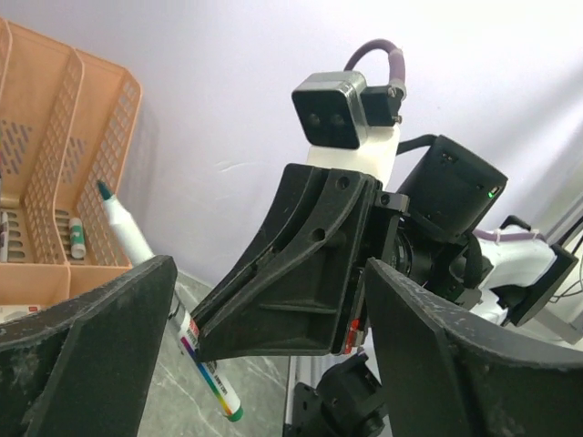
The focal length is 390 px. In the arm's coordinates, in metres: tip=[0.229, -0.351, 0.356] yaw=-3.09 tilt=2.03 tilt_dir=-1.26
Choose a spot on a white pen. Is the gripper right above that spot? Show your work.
White pen: pixel (189, 331)
Where the gripper would land: (209, 369)
Offset right in the picture ≈ -0.015 m
Offset up in the picture ≈ 0.007 m
Picture right, in the arm's axes = (cos(yaw), sin(yaw)) = (cos(-3.09), sin(-3.09)) = (-0.999, -0.052)
Picture up, in the arm's axes = (-sin(yaw), cos(yaw)) = (0.052, -0.999)
Move = offset right * picture right + offset up * picture up = -0.015 * (-0.999, -0.052) + 0.007 * (0.052, -0.999) = (0.015, -0.006) m
Goal = tip + move = (0.229, -0.351) + (0.015, -0.006) = (0.244, -0.357) m
Length of the move = sqrt(0.015^2 + (-0.006)^2) = 0.016 m
Lined up (within 0.02 m)? 0.016 < 0.02, so yes
